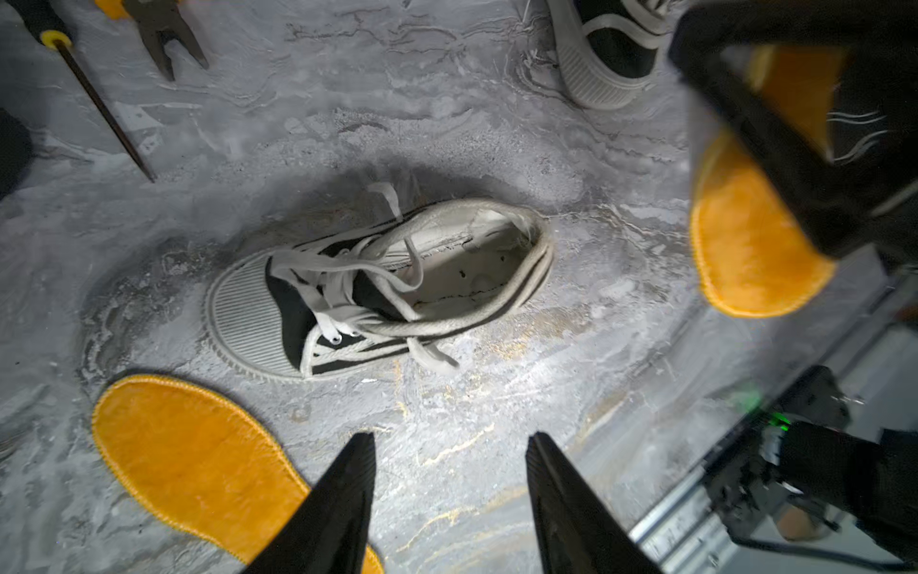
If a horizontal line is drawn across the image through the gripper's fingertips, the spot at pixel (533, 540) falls below it.
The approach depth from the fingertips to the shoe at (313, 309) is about 9.2 cm.
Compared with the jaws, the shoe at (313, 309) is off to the left.
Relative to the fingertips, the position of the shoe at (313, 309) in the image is higher.
